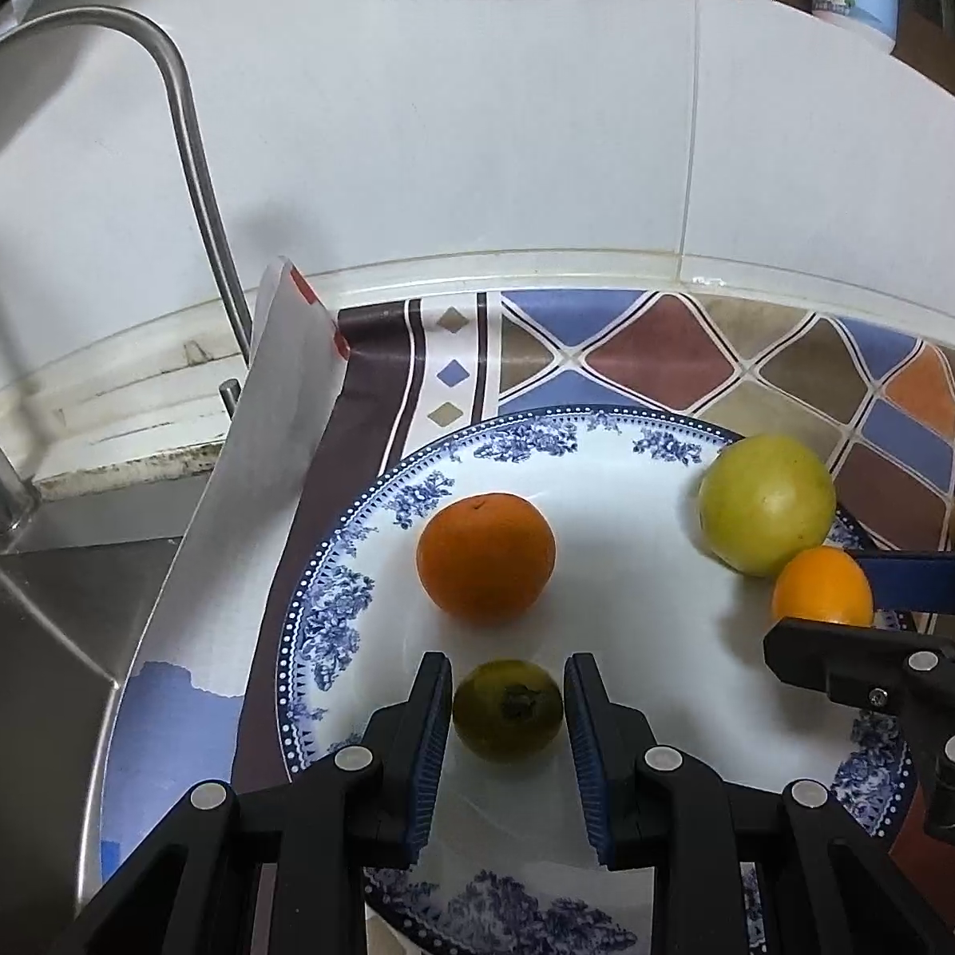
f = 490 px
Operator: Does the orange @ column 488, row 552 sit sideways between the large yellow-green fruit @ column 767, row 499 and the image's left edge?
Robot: Yes
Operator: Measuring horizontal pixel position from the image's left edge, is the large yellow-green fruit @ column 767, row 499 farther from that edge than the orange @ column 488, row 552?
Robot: Yes
